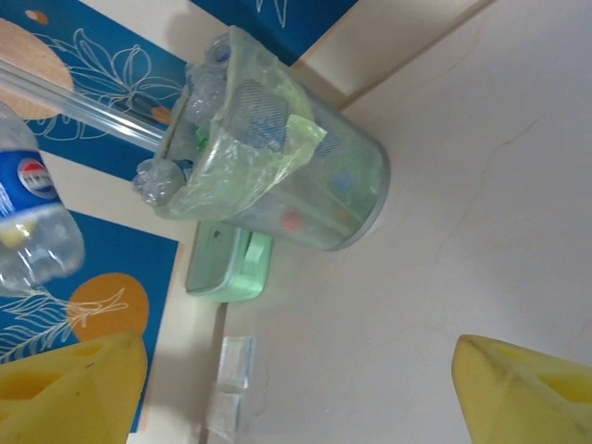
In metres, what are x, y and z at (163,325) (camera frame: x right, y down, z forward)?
(-0.295, 0.232, 0.815)

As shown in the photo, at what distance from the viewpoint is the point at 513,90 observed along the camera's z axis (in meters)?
0.436

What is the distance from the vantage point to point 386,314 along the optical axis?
484 millimetres

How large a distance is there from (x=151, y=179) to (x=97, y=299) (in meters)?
0.421

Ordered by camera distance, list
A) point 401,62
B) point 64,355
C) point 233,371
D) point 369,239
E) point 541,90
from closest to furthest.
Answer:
point 64,355
point 541,90
point 369,239
point 401,62
point 233,371

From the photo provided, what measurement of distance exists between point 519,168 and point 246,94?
1.021ft

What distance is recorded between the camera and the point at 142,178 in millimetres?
462

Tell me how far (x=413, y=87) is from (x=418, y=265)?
29.5 centimetres

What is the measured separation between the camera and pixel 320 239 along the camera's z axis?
55.3cm

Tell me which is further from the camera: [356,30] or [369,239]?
[356,30]

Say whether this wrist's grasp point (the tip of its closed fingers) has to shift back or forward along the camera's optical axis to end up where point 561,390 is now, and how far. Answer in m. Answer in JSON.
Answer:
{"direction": "back", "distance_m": 0.023}

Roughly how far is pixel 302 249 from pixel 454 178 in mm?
312

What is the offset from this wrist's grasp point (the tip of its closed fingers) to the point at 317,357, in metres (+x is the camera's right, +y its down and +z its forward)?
(0.035, 0.176, 0.469)

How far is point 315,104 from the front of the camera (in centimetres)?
48.1

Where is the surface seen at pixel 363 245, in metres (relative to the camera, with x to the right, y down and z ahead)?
(0.107, 0.036, 0.558)

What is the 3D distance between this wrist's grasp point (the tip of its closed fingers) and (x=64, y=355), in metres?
0.054

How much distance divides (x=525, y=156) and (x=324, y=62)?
40.1cm

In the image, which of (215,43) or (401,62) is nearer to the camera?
(215,43)

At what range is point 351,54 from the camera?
643mm

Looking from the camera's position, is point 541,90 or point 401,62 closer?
point 541,90

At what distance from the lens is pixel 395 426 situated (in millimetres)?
421

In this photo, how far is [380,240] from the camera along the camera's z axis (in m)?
0.533

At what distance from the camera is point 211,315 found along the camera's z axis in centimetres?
89.2

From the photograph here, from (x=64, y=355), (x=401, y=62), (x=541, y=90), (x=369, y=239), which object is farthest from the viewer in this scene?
(x=401, y=62)

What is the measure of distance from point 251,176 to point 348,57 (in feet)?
1.231

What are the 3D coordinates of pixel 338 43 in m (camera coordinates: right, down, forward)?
(0.076, -0.309, 0.627)

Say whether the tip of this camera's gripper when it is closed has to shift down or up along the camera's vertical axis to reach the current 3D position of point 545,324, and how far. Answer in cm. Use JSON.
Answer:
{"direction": "down", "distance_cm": 6.1}
